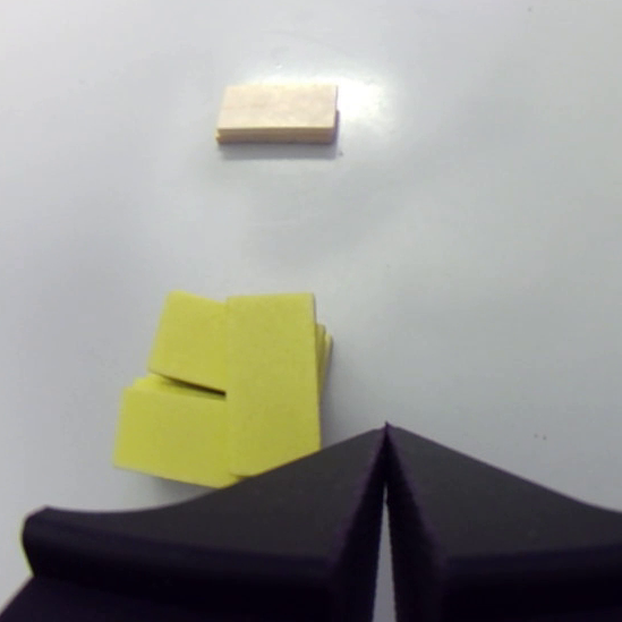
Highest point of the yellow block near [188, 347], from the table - 2.2 centimetres
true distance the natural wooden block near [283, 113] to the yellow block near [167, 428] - 10.5 centimetres
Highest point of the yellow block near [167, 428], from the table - 2.4 centimetres
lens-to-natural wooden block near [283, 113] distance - 15.9 centimetres
